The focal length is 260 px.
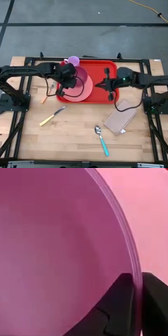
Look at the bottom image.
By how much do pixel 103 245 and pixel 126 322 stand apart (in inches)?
2.32

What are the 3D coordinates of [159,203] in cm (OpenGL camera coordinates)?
(7.0, 4.5, -23.7)

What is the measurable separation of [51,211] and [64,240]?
1.6 centimetres

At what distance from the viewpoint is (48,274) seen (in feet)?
0.457

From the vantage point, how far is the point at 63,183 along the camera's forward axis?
11.7 centimetres

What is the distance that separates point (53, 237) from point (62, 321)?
4.4cm

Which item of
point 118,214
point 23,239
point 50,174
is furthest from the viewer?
point 23,239

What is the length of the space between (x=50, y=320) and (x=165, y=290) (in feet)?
0.241

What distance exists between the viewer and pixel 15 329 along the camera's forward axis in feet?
0.477

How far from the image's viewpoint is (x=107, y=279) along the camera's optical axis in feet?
0.405

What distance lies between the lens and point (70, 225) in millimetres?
129

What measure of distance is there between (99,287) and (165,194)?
0.466 ft

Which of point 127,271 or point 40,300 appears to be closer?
point 127,271

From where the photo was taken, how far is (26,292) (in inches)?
5.64

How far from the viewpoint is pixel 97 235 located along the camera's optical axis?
0.398ft

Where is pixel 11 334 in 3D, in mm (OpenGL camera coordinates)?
(-39, -45, -146)

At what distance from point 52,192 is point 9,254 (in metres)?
0.043

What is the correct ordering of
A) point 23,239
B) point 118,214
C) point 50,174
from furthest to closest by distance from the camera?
point 23,239 > point 50,174 > point 118,214

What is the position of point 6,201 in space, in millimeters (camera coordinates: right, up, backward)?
(-39, 26, -135)

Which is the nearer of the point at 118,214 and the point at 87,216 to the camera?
the point at 118,214

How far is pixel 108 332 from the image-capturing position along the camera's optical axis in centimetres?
6.1

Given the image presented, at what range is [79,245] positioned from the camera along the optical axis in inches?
5.12

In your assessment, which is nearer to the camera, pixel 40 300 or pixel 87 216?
pixel 87 216
